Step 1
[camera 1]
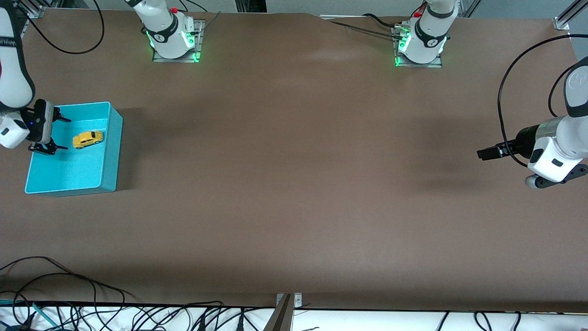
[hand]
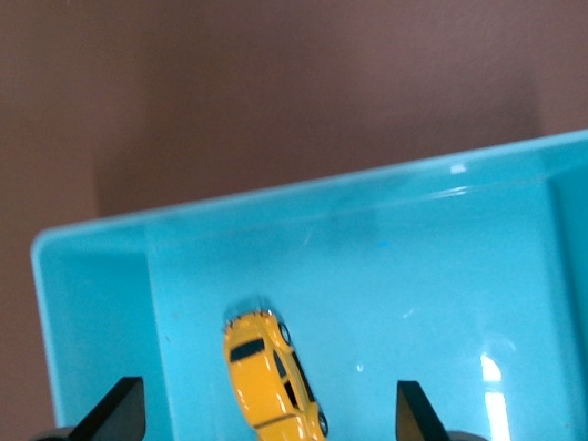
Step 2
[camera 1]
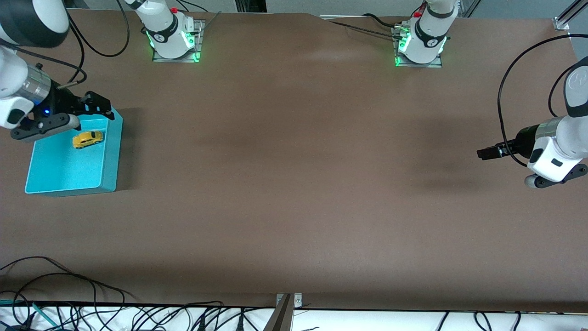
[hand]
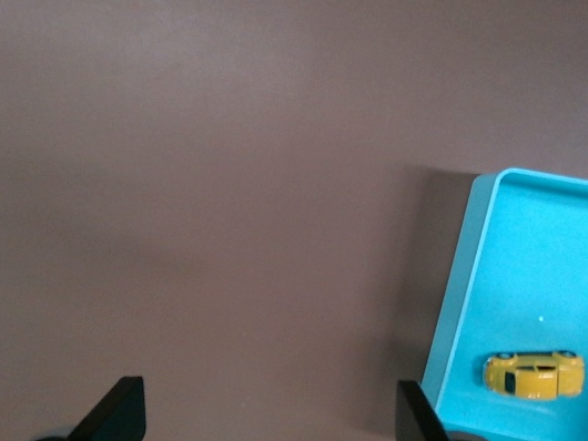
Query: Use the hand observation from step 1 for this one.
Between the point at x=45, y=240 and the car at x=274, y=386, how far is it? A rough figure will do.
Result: 168 millimetres
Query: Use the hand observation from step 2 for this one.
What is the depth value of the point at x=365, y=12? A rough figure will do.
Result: 448 millimetres
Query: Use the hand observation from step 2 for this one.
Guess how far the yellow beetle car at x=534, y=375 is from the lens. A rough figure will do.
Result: 449 millimetres
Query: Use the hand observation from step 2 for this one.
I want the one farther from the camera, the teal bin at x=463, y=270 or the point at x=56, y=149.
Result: the point at x=56, y=149
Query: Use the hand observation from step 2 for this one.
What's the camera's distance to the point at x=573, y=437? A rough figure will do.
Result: 483 millimetres
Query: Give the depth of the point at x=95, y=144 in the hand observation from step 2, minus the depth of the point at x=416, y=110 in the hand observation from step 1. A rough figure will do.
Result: 212 millimetres
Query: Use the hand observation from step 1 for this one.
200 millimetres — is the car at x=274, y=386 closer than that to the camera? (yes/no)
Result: no
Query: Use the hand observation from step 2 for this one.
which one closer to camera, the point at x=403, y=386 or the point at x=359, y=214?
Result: the point at x=403, y=386
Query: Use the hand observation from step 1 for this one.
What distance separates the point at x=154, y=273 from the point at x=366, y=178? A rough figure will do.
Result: 192 millimetres
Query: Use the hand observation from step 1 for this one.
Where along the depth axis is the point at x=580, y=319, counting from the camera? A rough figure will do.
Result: 266 millimetres
